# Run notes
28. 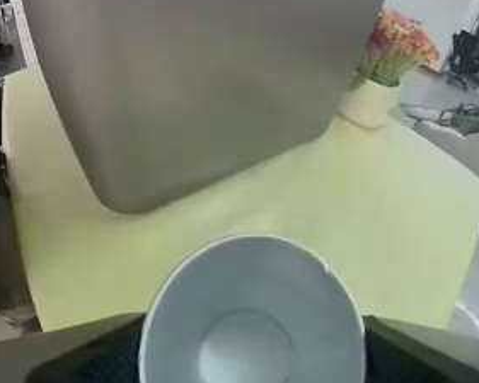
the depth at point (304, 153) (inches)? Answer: Maybe 13.4 in.
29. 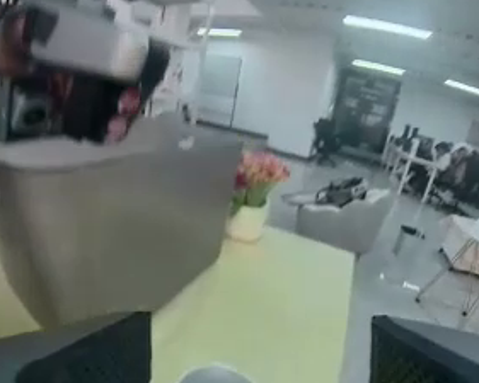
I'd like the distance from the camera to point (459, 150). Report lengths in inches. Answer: Somewhere near 147.5 in.
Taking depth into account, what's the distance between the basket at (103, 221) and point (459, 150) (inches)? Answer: roughly 217.4 in
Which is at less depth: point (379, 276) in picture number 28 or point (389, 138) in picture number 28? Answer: Point (379, 276) in picture number 28 sits closer.
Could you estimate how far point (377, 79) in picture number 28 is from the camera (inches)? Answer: Around 14.6 in.
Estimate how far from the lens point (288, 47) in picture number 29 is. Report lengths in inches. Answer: That's 211.7 in.
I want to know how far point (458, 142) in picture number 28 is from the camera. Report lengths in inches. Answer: 54.3 in.
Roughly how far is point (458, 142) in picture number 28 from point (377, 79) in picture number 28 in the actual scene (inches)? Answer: 63.7 in
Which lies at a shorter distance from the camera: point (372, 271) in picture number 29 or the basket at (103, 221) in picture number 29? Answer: It looks like the basket at (103, 221) in picture number 29 is nearer.
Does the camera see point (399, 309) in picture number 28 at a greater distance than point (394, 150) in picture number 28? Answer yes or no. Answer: No.
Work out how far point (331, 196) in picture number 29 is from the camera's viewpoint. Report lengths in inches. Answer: 91.0 in from the camera.
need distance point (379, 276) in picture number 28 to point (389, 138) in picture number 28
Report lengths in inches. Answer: I'd say 10.9 in.
